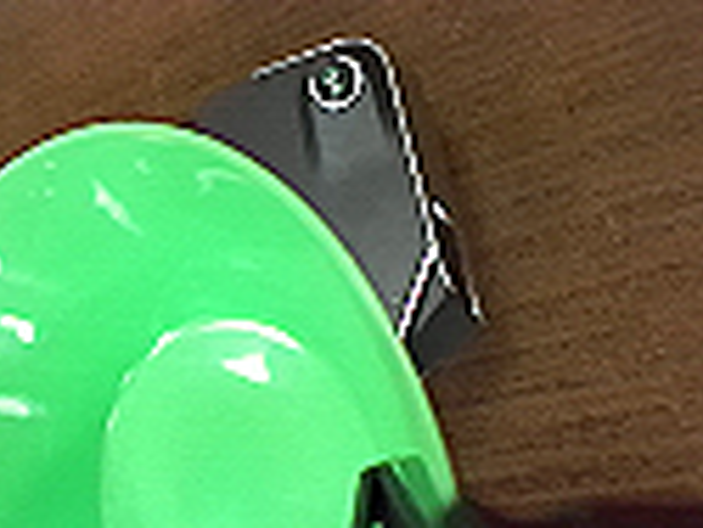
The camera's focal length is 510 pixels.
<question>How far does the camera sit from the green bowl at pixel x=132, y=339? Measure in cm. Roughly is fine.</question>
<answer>It's roughly 20 centimetres from the lens.</answer>
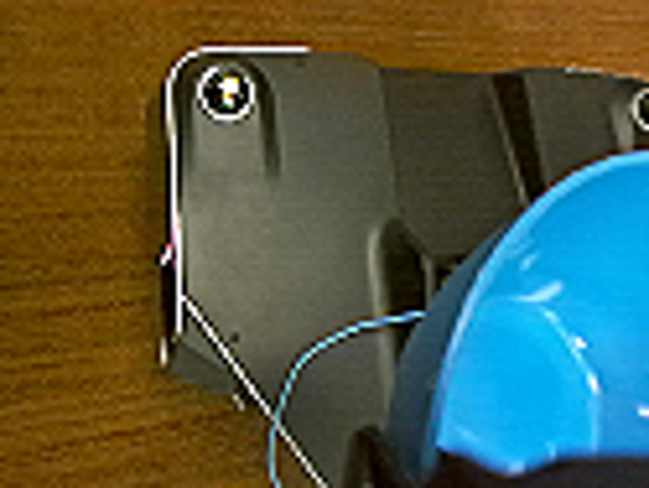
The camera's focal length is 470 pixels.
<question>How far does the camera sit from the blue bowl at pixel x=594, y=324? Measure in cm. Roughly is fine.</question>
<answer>It's roughly 19 centimetres from the lens.</answer>
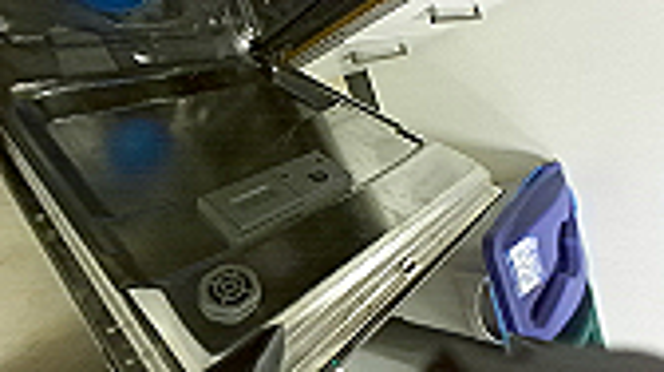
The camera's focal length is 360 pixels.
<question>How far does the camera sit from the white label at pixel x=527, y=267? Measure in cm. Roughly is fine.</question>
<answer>It's roughly 71 centimetres from the lens.</answer>
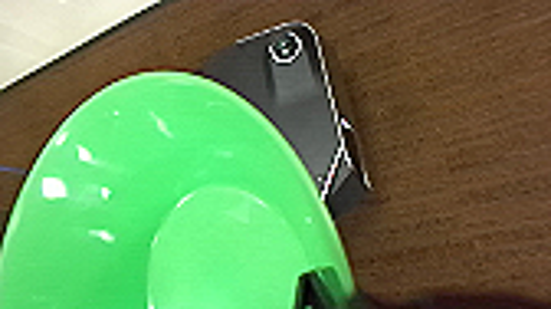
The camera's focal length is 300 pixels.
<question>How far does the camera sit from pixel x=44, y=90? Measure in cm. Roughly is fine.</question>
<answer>It's roughly 121 centimetres from the lens.</answer>
